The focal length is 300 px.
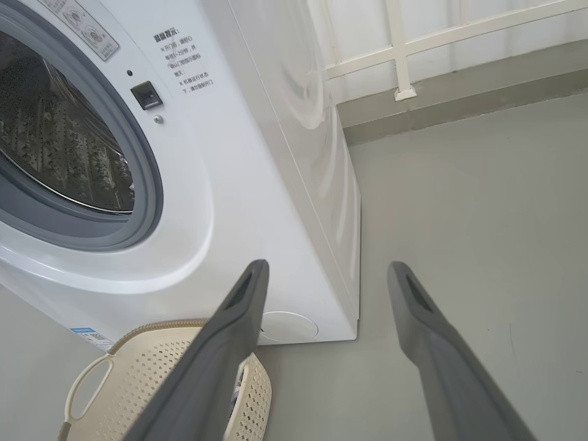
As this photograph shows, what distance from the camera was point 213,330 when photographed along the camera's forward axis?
0.251 ft

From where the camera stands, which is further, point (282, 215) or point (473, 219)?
point (473, 219)

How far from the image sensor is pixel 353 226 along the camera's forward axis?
61.2cm

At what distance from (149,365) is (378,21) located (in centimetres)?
107.7

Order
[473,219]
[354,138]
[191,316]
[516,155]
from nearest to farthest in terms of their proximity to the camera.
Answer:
[191,316] → [473,219] → [516,155] → [354,138]

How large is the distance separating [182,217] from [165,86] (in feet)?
0.553

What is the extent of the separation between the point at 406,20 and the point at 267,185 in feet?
2.997

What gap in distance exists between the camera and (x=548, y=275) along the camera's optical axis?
45.0cm

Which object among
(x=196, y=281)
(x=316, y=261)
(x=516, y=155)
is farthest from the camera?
(x=516, y=155)

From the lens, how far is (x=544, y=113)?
77.8cm

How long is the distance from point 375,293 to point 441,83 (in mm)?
828

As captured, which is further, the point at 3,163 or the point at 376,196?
the point at 376,196

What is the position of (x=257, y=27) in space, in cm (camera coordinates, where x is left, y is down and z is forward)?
(3.4, -18.4, 29.1)

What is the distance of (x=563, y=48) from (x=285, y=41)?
1076 millimetres

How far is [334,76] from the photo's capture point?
3.320 feet

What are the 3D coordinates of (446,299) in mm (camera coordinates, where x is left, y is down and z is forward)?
(-257, 135, 491)

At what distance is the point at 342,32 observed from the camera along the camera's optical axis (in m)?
0.956

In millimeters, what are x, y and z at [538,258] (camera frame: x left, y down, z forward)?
(-415, 66, 477)

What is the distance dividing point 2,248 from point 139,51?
0.431m

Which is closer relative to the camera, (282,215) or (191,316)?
(282,215)

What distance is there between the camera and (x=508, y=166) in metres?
0.675

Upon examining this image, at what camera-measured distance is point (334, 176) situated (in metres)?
0.513

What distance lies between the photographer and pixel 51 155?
51.5 cm
